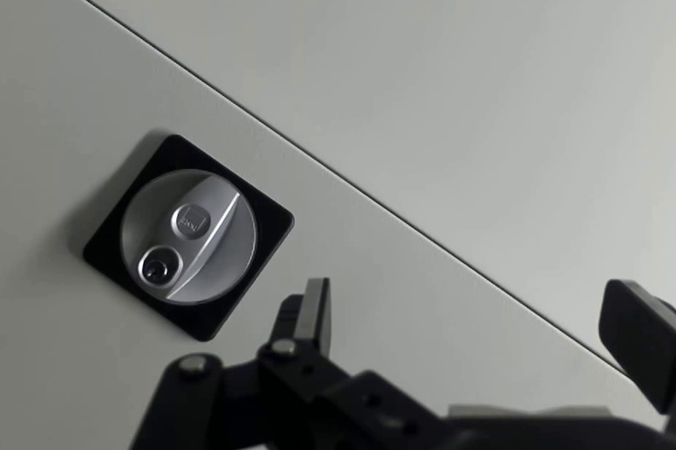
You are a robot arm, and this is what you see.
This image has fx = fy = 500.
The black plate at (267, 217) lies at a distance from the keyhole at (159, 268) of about 0.065 metres.
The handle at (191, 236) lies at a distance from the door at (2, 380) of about 0.131 metres.
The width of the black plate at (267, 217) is 0.090 metres.
